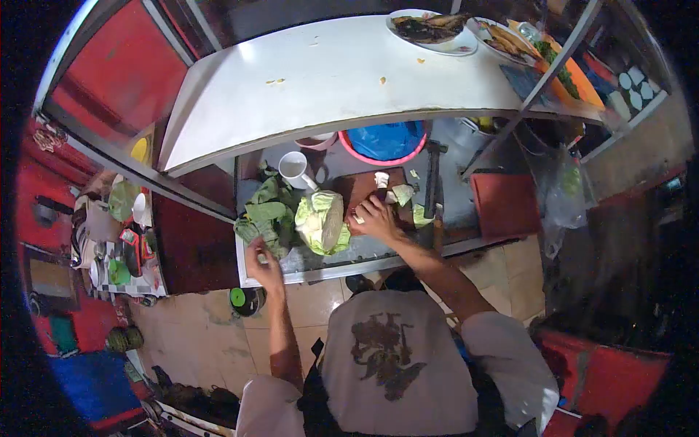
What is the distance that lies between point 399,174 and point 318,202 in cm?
26.3

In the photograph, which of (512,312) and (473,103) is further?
(512,312)

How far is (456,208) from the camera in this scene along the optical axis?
2.012 ft

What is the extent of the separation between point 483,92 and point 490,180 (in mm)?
354

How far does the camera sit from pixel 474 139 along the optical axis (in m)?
0.673

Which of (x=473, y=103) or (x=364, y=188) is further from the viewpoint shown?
(x=364, y=188)

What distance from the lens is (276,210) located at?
0.562 m

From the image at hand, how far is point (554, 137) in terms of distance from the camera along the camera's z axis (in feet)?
1.765

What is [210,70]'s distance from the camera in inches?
14.69

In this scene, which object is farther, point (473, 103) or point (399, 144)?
point (399, 144)

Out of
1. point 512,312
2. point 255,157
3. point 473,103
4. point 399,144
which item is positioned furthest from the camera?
point 512,312

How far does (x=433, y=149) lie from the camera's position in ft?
2.198

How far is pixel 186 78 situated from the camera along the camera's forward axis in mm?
368

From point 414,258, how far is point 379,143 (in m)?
0.299

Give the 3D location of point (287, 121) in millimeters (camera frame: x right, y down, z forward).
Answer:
(-113, -142, 322)

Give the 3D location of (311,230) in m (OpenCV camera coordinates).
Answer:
(-0.115, 0.045, 0.528)

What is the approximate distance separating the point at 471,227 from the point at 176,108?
0.847 m

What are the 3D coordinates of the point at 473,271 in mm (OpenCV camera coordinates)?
(839, 439, 1462)

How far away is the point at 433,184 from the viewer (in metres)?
0.605

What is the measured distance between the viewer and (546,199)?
553 mm

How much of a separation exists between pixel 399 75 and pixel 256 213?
1.558 ft

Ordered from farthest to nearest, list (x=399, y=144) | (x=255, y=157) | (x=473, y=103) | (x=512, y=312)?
(x=512, y=312)
(x=255, y=157)
(x=399, y=144)
(x=473, y=103)

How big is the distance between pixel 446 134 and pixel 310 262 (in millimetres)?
596
